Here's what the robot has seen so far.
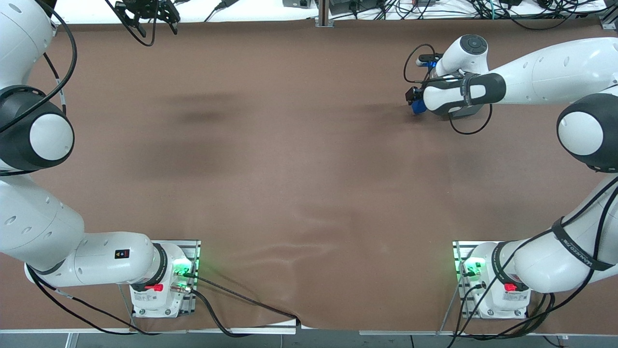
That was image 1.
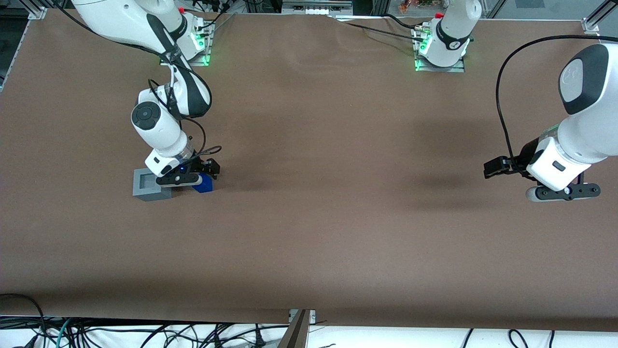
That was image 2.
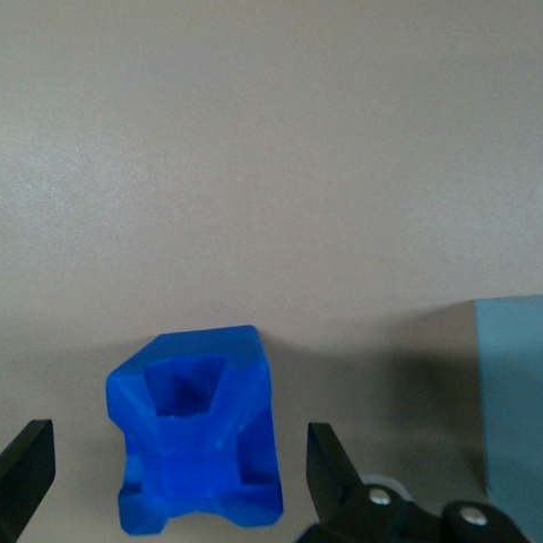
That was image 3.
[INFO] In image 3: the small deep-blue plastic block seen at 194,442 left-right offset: Right 5 millimeters.
